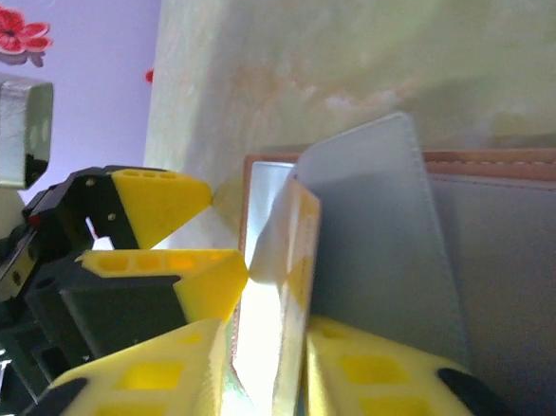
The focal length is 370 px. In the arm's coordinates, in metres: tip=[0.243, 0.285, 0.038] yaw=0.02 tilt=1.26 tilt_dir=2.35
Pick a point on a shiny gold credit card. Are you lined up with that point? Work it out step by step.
Shiny gold credit card: at (298, 245)
Going straight down, the gripper lands at: (277, 333)
Offset right in the image ≈ 0.008 m
Offset up in the image ≈ 0.022 m
Image right, in the arm's axes = (cos(yaw), sin(yaw)) = (cos(0.02), sin(0.02)) = (1.000, 0.020)
Image up, in the arm's axes = (-sin(yaw), cos(yaw)) = (-0.020, 1.000)
Move = offset right × image right + offset up × image up = 0.008 × (1.000, 0.020) + 0.022 × (-0.020, 1.000) = (0.008, 0.022) m
Goal = tip + move = (0.243, 0.285) + (0.008, 0.022) = (0.251, 0.307) m
Length of the move = √(0.008² + 0.022²) = 0.023 m
Lined up (within 0.02 m)? 0.023 ≥ 0.02, so no
